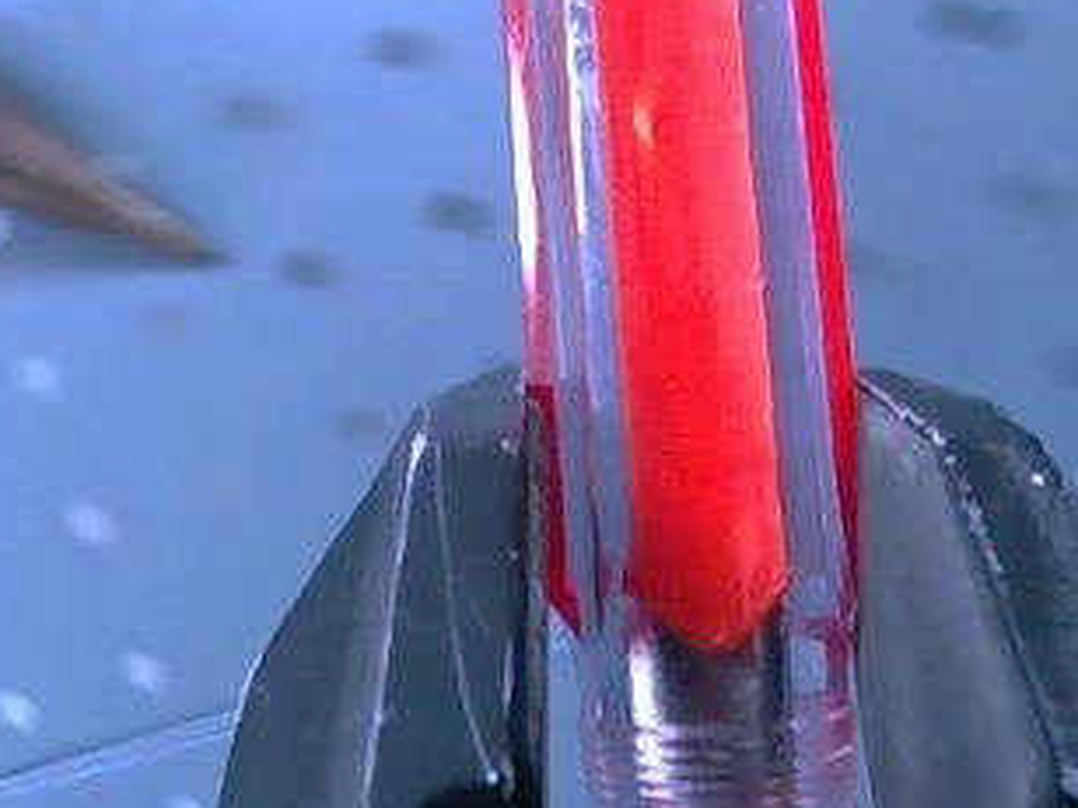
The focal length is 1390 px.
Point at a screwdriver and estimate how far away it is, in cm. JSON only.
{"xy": [666, 187], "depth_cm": 9.4}
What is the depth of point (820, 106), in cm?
9.8
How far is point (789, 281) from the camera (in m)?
0.094
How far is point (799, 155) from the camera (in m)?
0.096
